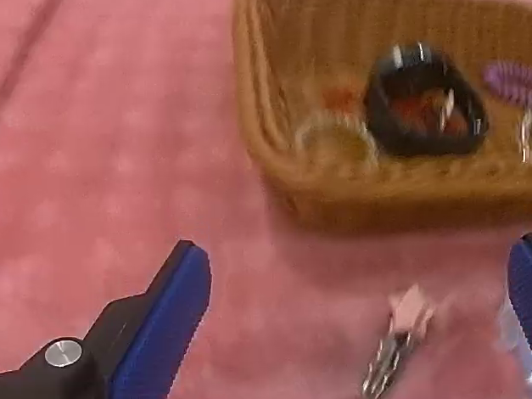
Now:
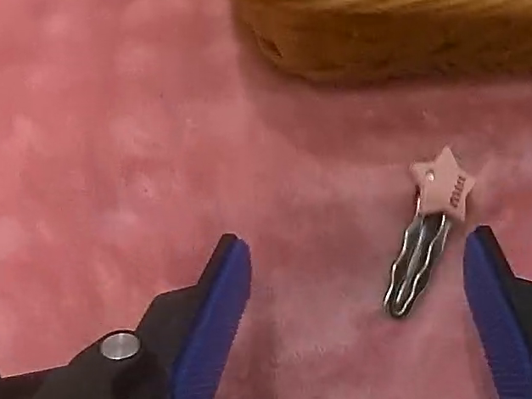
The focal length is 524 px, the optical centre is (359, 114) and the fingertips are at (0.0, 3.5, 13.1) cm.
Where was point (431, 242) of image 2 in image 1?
[399, 351]
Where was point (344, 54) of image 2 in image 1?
[344, 216]
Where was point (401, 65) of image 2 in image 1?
[389, 221]
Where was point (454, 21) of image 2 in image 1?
[424, 198]
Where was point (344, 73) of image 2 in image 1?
[344, 226]
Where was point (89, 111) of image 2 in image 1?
[153, 239]
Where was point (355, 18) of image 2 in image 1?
[352, 203]
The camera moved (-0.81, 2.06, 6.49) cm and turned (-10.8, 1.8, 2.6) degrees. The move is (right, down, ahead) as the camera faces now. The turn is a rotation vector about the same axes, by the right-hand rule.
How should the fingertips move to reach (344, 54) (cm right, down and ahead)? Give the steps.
Same point in image 1: (344, 216)
Lens distortion: small
Without the rotation = (344, 216) rotated by (10.8, -1.8, -2.6) degrees = (330, 117)
Shift in y = 117 − 54 = 63 px
Pixels from centre = 117 − 114 = 3 px
Depth = (focal length × move down − pixels from centre × move ahead) ÷ shift = (524 × 2.06 − 3 × 6.49) ÷ 63 = (1079.44 − 19.47) ÷ 63 = 1059.97 ÷ 63 = 16.8 cm
Right of the camera = (x − centre x) × depth ÷ focal length = (344 − 359) × 16.8 ÷ 524 = -0.5 cm
Down from the camera = (y − centre y) × depth ÷ focal length = (54 − 114) × 16.8 ÷ 524 = -1.9 cm
Offset = (right, down, depth) − fingertips = (-0.5, -1.9, 16.8) − (0.0, 3.5, 13.1) = (-0.5, -5.4, 3.7) cm
Between the fingers? no
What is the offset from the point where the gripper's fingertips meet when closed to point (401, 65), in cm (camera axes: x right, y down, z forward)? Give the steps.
Same point in image 1: (389, 221)
Lens distortion: small
Without the rotation = (389, 221) rotated by (10.8, -1.8, -2.6) degrees = (375, 120)
Shift in y = 120 − 65 = 55 px
Pixels from centre = 120 − 114 = 6 px
Depth = (focal length × move down − pixels from centre × move ahead) ÷ shift = (524 × 2.06 − 6 × 6.49) ÷ 55 = (1079.44 − 38.94) ÷ 55 = 1040.5 ÷ 55 = 18.9 cm
Right of the camera = (x − centre x) × depth ÷ focal length = (401 − 359) × 18.9 ÷ 524 = 1.5 cm
Down from the camera = (y − centre y) × depth ÷ focal length = (65 − 114) × 18.9 ÷ 524 = -1.8 cm
Offset = (right, down, depth) − fingertips = (1.5, -1.8, 18.9) − (0.0, 3.5, 13.1) = (1.5, -5.3, 5.8) cm
Between the fingers? no
